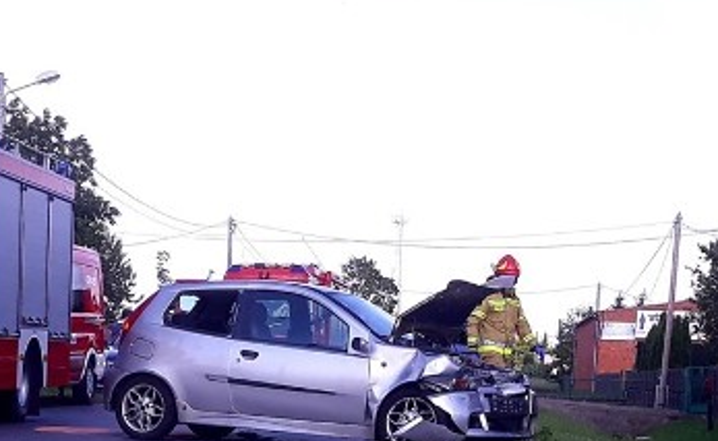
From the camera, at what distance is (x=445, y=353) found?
651 inches

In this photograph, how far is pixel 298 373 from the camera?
16402 mm

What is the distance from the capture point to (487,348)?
17.1m

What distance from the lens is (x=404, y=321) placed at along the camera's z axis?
1767cm

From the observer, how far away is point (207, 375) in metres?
16.7

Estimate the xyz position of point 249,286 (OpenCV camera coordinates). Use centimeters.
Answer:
(-113, 68, 1671)

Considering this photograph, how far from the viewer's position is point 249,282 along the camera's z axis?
16.8 m

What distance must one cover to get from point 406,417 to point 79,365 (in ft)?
37.7

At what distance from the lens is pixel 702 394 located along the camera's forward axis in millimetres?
47649

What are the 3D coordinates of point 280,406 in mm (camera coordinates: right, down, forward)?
(-799, 1896, 16510)

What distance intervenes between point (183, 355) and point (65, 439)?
59.3 inches

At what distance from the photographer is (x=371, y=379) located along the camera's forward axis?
53.3ft

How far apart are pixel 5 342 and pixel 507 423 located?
253 inches

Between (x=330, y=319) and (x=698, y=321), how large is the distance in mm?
55817

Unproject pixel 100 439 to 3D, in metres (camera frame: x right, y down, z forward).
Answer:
(-2.70, 2.29, 17.00)

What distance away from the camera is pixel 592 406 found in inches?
2228

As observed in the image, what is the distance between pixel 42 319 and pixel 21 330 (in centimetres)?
110

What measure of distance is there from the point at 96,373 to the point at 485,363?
13545 mm
